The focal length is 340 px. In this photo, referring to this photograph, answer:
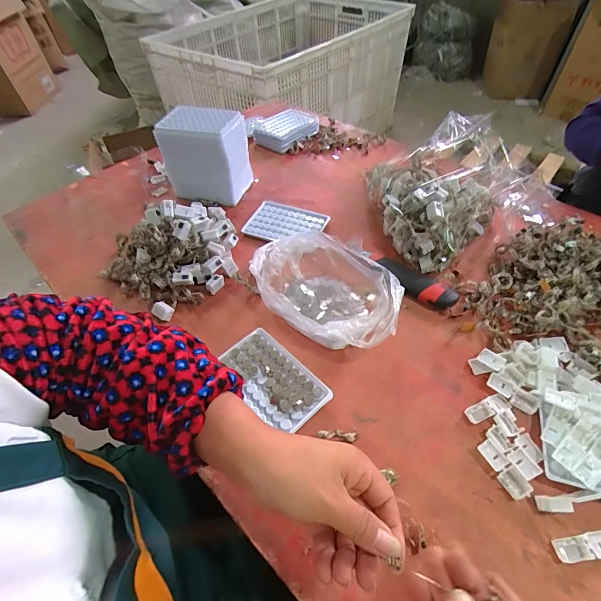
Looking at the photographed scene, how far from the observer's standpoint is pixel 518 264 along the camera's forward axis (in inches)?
19.87

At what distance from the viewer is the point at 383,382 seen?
16.18 inches

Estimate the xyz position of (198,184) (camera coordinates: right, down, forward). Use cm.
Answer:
(-18.5, -21.1, 62.5)

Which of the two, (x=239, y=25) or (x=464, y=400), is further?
(x=239, y=25)

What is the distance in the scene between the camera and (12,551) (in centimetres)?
20.1

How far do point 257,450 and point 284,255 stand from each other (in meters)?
0.302

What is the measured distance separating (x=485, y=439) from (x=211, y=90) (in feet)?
4.550

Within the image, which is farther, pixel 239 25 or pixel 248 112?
pixel 239 25

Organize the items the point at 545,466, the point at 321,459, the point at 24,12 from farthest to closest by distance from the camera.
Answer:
1. the point at 24,12
2. the point at 545,466
3. the point at 321,459

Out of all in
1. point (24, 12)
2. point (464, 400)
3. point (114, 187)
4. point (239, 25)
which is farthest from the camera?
point (24, 12)

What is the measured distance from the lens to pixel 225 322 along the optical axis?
0.474 meters

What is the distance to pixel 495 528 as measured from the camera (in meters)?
0.320

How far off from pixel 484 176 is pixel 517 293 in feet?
0.826

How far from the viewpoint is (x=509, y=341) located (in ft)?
1.424

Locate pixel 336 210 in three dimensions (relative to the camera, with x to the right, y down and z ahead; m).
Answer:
(0.066, -0.166, 0.634)

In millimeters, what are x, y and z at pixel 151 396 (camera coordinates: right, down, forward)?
(-110, 70, 252)

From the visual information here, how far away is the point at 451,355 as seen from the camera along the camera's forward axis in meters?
0.435

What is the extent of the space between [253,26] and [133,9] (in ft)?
1.983

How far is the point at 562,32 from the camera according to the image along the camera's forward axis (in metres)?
1.832

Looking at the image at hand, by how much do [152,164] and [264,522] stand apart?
694mm

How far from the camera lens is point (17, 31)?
1.760 metres

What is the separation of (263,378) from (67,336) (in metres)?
0.203

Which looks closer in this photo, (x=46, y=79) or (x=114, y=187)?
(x=114, y=187)
